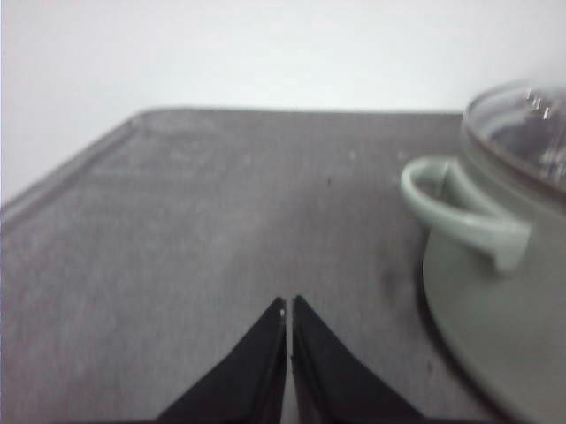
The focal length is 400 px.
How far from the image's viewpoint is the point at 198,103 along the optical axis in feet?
2.391

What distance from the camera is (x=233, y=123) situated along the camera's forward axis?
26.74 inches

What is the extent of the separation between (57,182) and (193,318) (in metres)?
0.302

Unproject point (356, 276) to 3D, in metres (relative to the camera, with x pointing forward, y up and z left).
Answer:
(0.331, -0.053, -0.051)

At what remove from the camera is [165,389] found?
0.796 feet

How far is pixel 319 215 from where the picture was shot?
16.31 inches

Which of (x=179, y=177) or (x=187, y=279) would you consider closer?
(x=187, y=279)

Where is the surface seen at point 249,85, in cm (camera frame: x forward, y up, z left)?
(70.7, 22.2, 7.8)

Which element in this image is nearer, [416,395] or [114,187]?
[416,395]

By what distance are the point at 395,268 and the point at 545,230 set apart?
184 millimetres

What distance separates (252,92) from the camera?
713mm

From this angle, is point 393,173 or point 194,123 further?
point 194,123

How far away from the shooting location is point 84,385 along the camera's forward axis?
0.246 m

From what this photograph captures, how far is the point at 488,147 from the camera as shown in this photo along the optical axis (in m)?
0.191

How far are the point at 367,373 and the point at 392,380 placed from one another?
18.4 cm

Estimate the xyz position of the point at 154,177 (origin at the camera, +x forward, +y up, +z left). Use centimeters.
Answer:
(49.3, 4.2, 17.2)

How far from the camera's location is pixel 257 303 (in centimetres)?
30.4

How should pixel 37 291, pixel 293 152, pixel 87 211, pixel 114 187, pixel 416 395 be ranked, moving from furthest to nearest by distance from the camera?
pixel 293 152 → pixel 114 187 → pixel 87 211 → pixel 37 291 → pixel 416 395

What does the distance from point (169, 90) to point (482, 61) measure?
53.5cm

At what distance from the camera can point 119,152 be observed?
565 mm

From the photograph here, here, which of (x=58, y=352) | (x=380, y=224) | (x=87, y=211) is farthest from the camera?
(x=87, y=211)

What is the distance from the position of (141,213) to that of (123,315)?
150 millimetres
